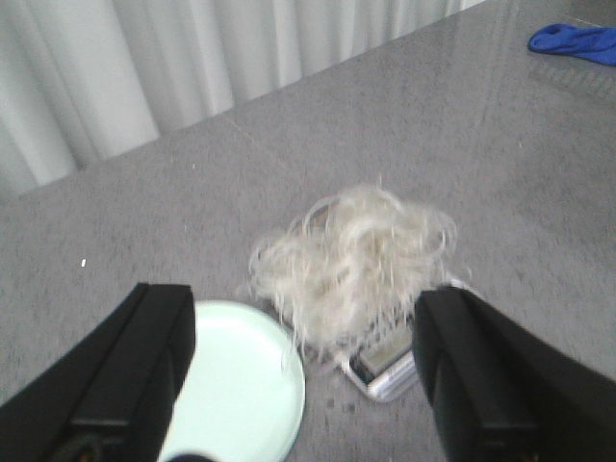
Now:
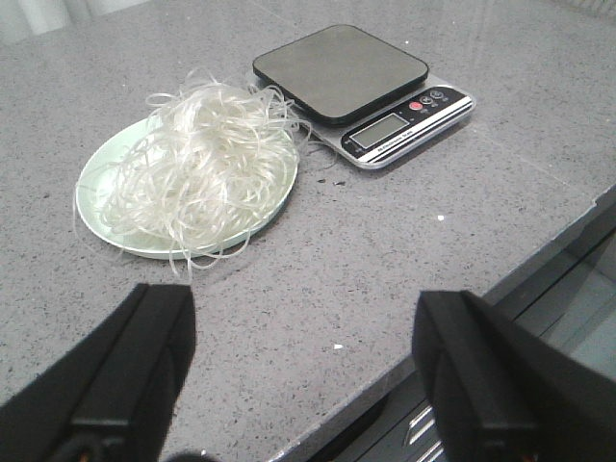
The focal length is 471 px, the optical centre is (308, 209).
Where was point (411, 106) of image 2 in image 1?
hidden
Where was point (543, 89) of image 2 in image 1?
[552, 278]
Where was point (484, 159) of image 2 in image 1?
hidden
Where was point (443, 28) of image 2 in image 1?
[447, 187]
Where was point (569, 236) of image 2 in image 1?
out of view
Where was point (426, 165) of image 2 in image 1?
hidden
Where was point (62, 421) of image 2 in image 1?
on the gripper
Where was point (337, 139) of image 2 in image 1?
[347, 357]
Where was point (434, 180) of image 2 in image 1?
hidden
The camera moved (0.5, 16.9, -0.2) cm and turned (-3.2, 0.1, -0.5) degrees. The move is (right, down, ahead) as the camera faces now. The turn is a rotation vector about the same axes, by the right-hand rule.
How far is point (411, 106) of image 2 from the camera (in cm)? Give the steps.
Match in image 1: hidden, so can't triangulate
Depth ≈ 44.6 cm
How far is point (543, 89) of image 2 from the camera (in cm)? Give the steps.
Match in image 1: (552, 278)
Lens distortion: small
Corrected for the turn = (552, 278) rotated by (3.2, -0.1, 0.5) degrees = (549, 253)
Shift in y = 253 − 89 = 164 px
Pixels from centre = 253 − 209 = 44 px
Depth = (focal length × move down − pixels from centre × move ahead) / shift = (471 × 16.9 − 44 × (-0.2)) / 164 = (7959.9 − (-8.8)) / 164 = 7968.7 / 164 = 48.6 cm
